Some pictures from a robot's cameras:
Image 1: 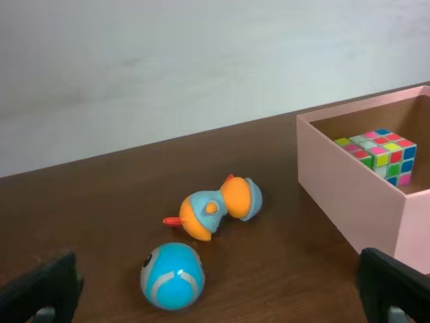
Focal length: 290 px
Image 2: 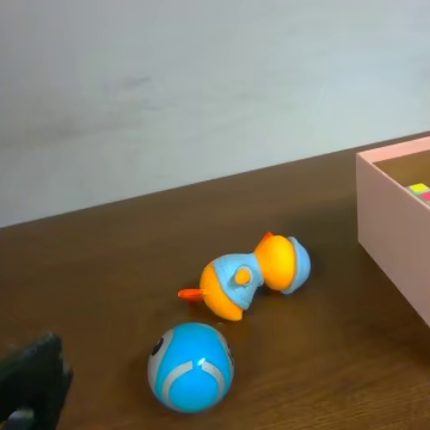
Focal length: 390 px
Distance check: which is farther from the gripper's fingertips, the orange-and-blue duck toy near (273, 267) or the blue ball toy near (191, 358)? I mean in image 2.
the orange-and-blue duck toy

